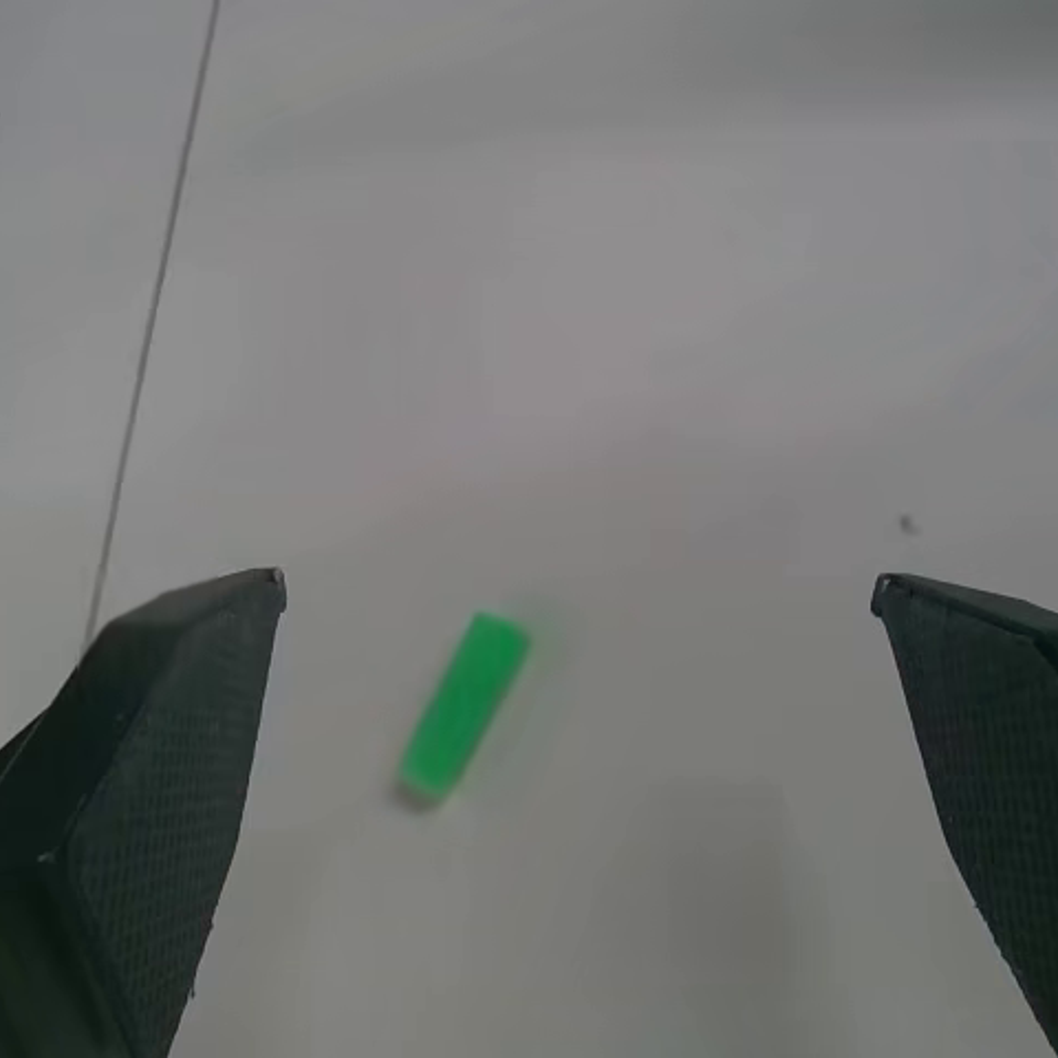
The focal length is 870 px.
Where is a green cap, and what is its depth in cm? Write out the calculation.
Pixel: (463, 702)
Edges: (415, 798), (508, 621)
Size in pixels = sqrt((508 - 415)**2 + (798 - 621)**2) = 200 px
Actual size ~ 3.4 cm
Depth = focal length * actual size / size in pixels = 870 * 3.4 / 200 = 14.8 cm
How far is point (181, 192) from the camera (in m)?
0.234
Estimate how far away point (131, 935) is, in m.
0.063
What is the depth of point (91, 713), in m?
0.066
